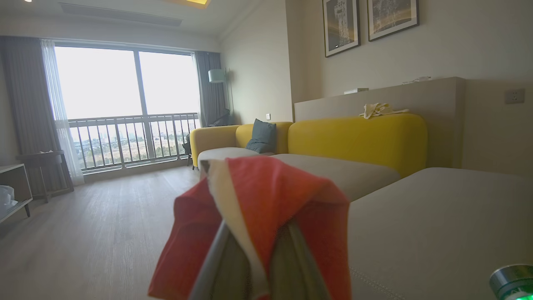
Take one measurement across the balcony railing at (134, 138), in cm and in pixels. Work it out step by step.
Real size: about 73.8 cm
Endpoints: (133, 116), (136, 163)
Size in pixels = sqrt((136 - 133)^2 + (163 - 116)^2) = 47 px
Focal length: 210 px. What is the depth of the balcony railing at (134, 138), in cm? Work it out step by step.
Distance = focal length * real size / size in pixels = 210 * 73.8 / 47 = 329.7 cm
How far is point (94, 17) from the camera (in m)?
2.592
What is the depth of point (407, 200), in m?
0.703
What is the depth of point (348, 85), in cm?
203.6
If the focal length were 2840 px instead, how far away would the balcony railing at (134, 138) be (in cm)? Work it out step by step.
Distance = focal length * real size / size in pixels = 2840 * 73.8 / 47 = 4459.4 cm
